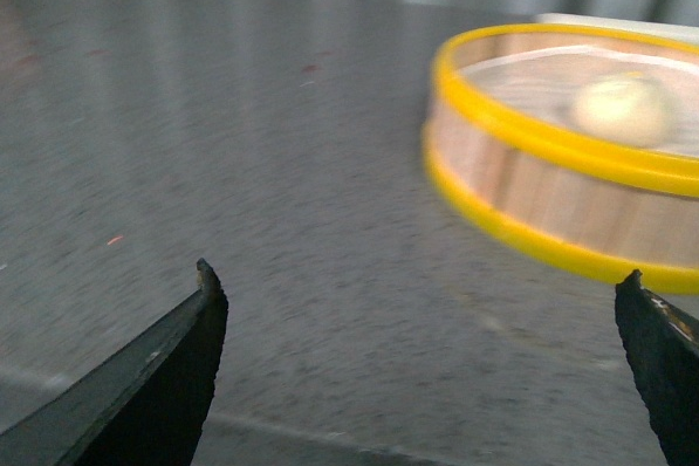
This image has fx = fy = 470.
the yellow-rimmed wooden steamer basket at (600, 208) horizontal side vs hand: right
depth at the yellow-rimmed wooden steamer basket (centimetres): 19.8
